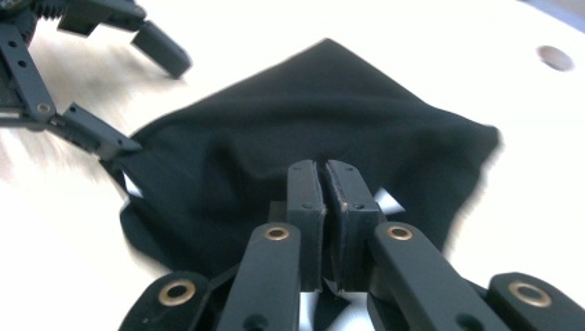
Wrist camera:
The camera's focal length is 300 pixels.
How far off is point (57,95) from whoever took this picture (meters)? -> 0.219 meters.
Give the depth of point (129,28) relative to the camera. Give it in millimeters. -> 211 millimeters.
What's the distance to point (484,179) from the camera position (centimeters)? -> 21.9 centimeters.
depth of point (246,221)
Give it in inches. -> 7.4 inches.
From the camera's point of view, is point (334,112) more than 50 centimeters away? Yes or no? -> No.
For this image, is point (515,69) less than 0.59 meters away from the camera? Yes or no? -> Yes.
